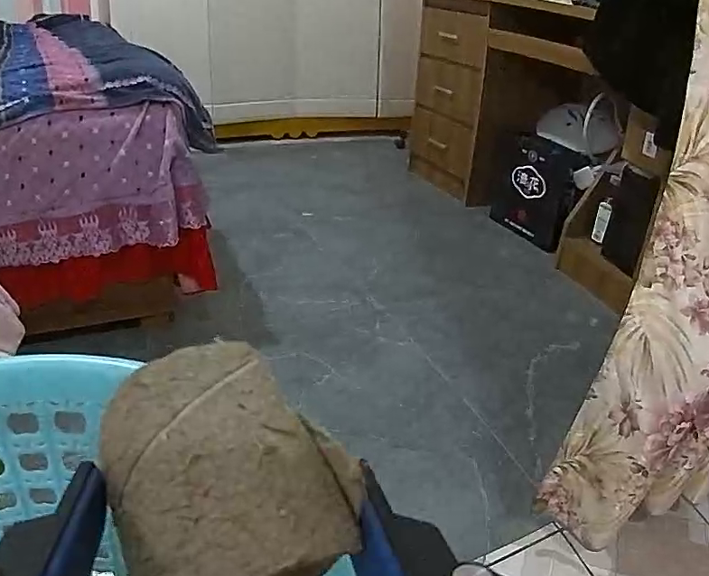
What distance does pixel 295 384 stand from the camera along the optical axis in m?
1.00

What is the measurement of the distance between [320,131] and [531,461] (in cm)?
195.7

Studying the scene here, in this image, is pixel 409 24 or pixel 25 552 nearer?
pixel 25 552

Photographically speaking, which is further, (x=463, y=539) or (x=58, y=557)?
(x=463, y=539)

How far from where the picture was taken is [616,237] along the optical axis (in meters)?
1.40

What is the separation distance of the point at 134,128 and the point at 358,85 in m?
1.85

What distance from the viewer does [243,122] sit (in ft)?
7.62

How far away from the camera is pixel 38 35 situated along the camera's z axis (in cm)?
161.9

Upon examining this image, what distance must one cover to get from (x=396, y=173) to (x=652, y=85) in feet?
3.91

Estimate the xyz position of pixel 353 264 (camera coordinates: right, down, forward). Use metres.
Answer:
(-0.002, -0.059, 1.440)

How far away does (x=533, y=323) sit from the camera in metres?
1.28

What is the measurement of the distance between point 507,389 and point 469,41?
1197 mm

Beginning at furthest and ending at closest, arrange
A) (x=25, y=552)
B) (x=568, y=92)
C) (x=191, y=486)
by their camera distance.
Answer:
(x=568, y=92)
(x=191, y=486)
(x=25, y=552)

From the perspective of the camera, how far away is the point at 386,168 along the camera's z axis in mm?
2181

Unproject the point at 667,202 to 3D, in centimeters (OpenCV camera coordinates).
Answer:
(33.2, -9.0, 51.0)

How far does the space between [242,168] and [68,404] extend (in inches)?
74.61

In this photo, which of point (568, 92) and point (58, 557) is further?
point (568, 92)

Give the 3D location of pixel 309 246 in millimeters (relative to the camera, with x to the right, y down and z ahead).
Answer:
(-120, -110, 1499)

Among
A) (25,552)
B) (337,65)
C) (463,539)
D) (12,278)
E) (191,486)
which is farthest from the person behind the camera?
(337,65)

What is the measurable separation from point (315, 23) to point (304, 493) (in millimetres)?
2473

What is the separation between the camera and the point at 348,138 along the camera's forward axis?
2.52 m

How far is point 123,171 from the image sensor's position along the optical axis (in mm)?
835

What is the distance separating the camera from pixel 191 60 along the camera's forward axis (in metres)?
2.08
